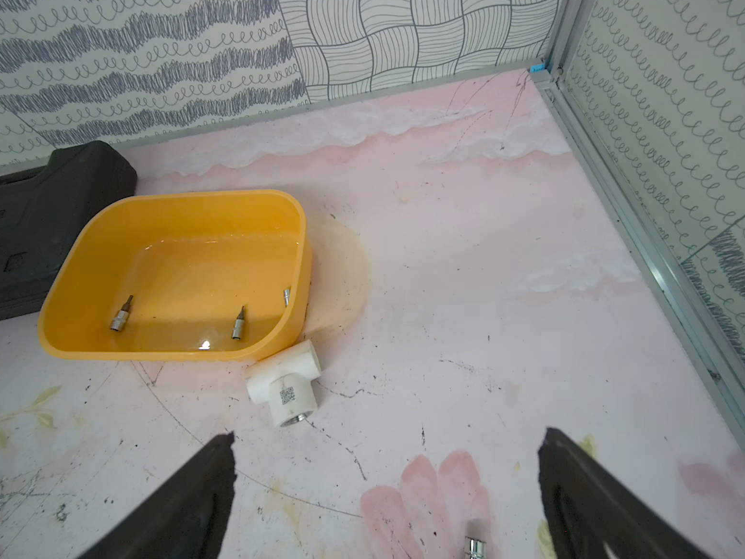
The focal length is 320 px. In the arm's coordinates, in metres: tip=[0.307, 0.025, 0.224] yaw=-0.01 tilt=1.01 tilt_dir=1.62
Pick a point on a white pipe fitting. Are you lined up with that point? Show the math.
White pipe fitting: at (279, 377)
Where the gripper would land, going straight down: (407, 464)
Offset right in the picture ≈ -0.106 m
Offset up in the picture ≈ 0.059 m
Picture right, in the arm's axes = (cos(yaw), sin(yaw)) = (cos(-0.01), sin(-0.01)) = (1.000, -0.010)
Picture up, in the arm's axes = (-sin(yaw), cos(yaw)) = (0.010, 1.000)
Move = offset right × picture right + offset up × picture up = -0.106 × (1.000, -0.010) + 0.059 × (0.010, 1.000) = (-0.105, 0.060) m
New position = tip + move = (0.307, 0.025) + (-0.105, 0.060) = (0.202, 0.085) m
Length of the move = √((-0.105)² + 0.060²) = 0.121 m
Lined up (within 0.02 m)? 0.121 ≥ 0.02, so no
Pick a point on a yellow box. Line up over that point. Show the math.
Yellow box: at (203, 253)
Where the gripper would land, going straight down: (407, 464)
Offset right in the picture ≈ -0.236 m
Offset up in the picture ≈ 0.201 m
Picture right, in the arm's axes = (cos(yaw), sin(yaw)) = (cos(-0.01), sin(-0.01)) = (1.000, -0.010)
Picture up, in the arm's axes = (-sin(yaw), cos(yaw)) = (0.010, 1.000)
Move = offset right × picture right + offset up × picture up = -0.236 × (1.000, -0.010) + 0.201 × (0.010, 1.000) = (-0.234, 0.203) m
New position = tip + move = (0.307, 0.025) + (-0.234, 0.203) = (0.073, 0.228) m
Length of the move = √((-0.234)² + 0.203²) = 0.310 m
Lined up before the move (within 0.02 m)? 0.310 ≥ 0.02, so no
